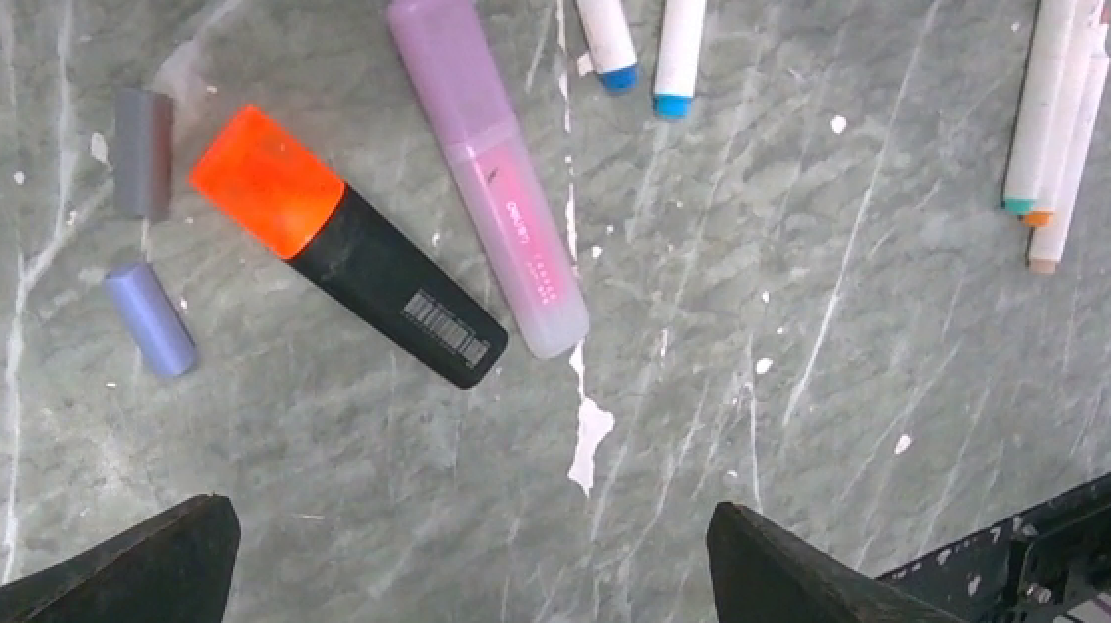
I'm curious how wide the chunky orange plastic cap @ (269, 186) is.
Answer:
Approx. 0.033 m
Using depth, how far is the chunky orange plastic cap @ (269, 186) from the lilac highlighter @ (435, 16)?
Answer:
Approx. 0.062 m
